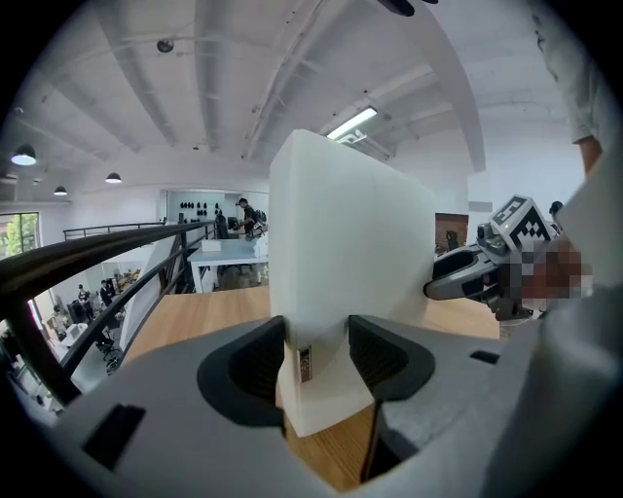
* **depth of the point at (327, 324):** 94mm
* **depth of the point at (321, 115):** 2560mm
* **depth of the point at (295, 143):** 80mm
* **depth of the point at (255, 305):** 489mm
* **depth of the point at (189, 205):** 4787mm
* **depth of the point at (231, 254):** 1242mm
